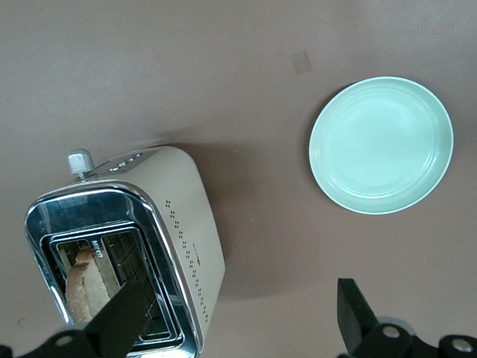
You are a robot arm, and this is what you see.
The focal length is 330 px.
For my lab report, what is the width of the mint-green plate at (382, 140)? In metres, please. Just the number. 0.200
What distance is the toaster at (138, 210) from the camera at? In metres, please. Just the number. 0.328
